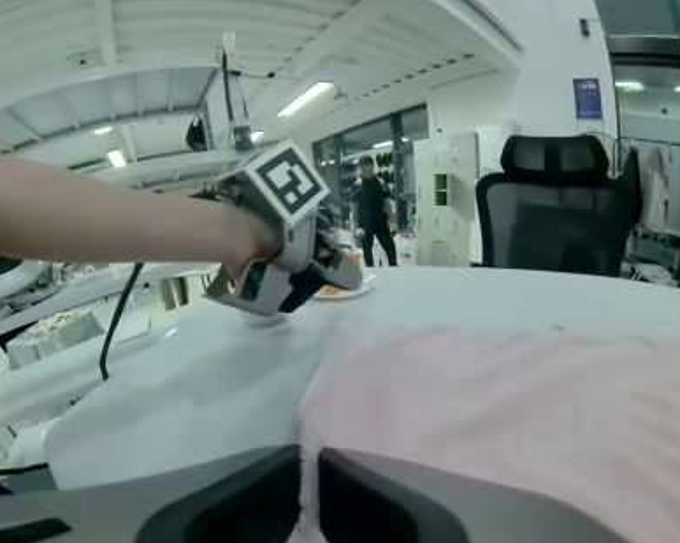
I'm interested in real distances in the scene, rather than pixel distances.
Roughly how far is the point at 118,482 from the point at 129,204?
0.241 m

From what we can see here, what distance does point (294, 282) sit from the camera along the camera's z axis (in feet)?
1.014

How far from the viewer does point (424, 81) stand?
12.418 ft

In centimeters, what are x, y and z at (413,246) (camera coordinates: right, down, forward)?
(118.8, -40.9, 428.3)

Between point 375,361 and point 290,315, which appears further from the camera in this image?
point 290,315

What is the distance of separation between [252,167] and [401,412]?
255 millimetres

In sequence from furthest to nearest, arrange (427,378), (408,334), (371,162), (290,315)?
(371,162), (290,315), (408,334), (427,378)

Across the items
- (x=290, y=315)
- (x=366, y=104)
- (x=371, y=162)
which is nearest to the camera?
(x=290, y=315)

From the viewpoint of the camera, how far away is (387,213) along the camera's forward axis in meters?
3.603

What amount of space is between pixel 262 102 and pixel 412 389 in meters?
4.796

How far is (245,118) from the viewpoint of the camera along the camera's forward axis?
111.3 centimetres

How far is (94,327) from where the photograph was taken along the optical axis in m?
1.628

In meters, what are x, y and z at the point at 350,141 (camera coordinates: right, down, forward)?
(0.263, -2.843, 5.656)

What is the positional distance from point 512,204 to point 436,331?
79.4 centimetres

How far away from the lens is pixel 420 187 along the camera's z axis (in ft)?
12.832

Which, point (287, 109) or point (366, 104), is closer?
point (287, 109)

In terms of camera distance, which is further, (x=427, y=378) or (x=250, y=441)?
(x=427, y=378)

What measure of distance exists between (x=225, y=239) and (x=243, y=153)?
1.095 metres

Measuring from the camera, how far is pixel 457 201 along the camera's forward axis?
3.523 m

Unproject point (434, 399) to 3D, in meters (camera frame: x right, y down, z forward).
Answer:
(0.093, 0.118, 0.227)

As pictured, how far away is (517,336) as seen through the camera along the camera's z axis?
1.027 feet

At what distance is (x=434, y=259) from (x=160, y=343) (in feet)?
13.101

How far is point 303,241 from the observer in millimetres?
247
